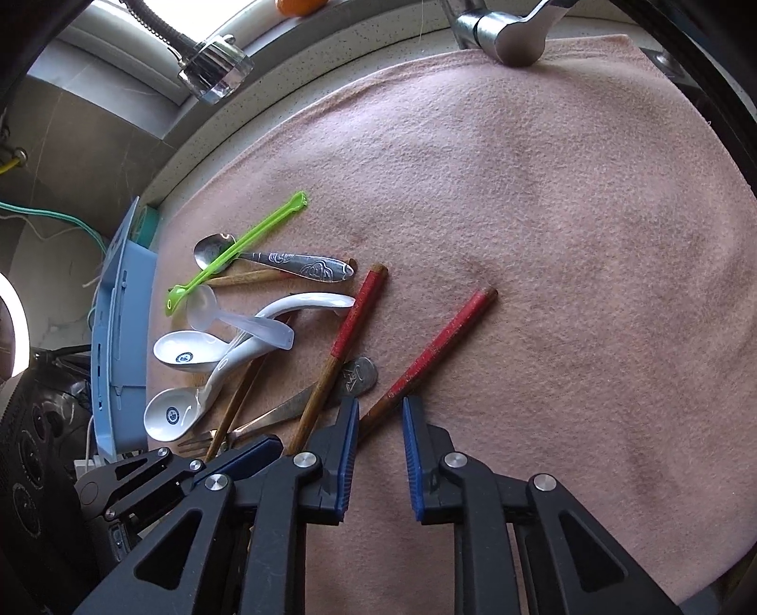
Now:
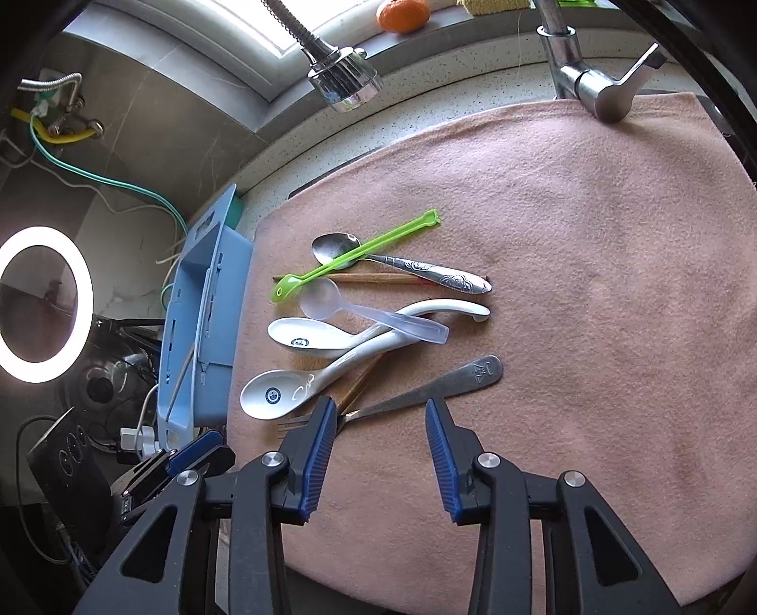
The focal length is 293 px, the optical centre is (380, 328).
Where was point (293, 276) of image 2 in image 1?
[179, 286]
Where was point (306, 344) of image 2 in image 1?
[190, 359]
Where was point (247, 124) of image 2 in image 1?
[154, 132]
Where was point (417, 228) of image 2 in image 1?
[284, 215]
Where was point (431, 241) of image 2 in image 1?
[297, 227]
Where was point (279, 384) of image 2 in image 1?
[176, 403]
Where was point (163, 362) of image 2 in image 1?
[94, 389]
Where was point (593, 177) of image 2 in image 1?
[490, 122]
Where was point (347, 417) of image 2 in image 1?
[234, 435]
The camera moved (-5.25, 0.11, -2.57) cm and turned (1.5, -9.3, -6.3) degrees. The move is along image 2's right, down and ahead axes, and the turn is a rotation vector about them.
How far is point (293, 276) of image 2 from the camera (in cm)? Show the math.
Same point in image 1: (179, 286)
Lens distortion: too large to triangulate
Depth by eye ≈ 25.9 cm
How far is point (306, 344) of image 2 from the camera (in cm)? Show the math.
Same point in image 1: (190, 359)
Lens distortion: too large to triangulate
Depth by eye ≈ 21.9 cm
